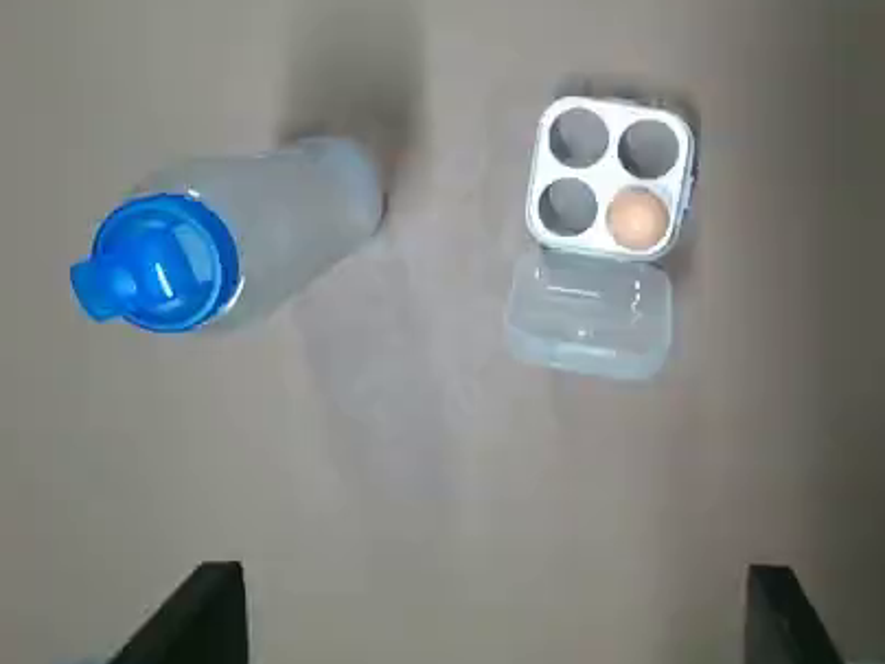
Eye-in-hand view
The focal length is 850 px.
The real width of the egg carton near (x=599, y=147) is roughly 4 inches.
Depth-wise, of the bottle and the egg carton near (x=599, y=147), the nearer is the bottle.
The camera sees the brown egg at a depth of 22 inches.
